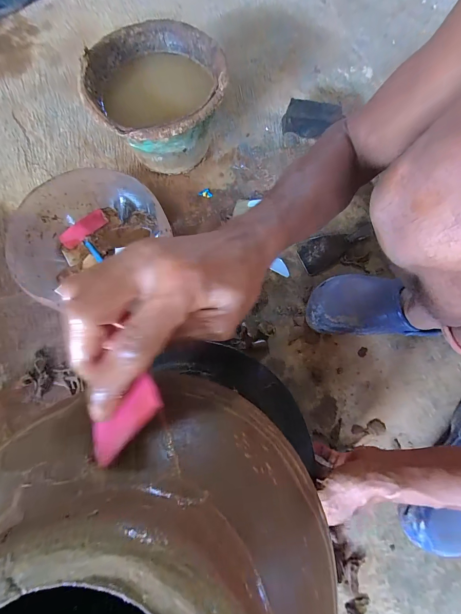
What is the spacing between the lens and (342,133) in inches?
11.73

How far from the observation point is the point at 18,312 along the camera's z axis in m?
0.551

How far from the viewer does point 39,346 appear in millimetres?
540

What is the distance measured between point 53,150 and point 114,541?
2.552 feet

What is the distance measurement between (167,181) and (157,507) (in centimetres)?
59.1

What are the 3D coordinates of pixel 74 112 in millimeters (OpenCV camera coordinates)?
(-365, -460, 657)

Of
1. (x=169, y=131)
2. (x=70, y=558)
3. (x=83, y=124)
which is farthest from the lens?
(x=83, y=124)

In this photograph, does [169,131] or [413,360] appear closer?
[169,131]

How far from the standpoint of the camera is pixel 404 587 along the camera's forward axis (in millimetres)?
448

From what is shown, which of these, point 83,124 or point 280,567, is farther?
point 83,124

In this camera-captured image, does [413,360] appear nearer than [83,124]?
Yes

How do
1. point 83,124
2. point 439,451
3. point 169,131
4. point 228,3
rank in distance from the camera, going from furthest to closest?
point 228,3 > point 83,124 > point 169,131 > point 439,451

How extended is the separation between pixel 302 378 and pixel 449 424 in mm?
255

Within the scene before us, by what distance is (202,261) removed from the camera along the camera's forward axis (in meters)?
0.168

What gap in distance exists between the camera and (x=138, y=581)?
108 millimetres

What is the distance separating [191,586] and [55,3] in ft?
4.057

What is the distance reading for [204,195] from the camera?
0.595m

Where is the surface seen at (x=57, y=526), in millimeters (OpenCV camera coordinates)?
(-65, 82, 117)

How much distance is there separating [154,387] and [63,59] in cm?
94.2

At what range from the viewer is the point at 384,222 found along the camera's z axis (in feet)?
0.576

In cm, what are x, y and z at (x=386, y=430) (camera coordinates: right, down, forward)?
(26.5, 20.6, 49.4)

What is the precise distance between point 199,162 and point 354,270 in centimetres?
39.4

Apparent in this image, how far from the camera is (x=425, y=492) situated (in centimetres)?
31.7
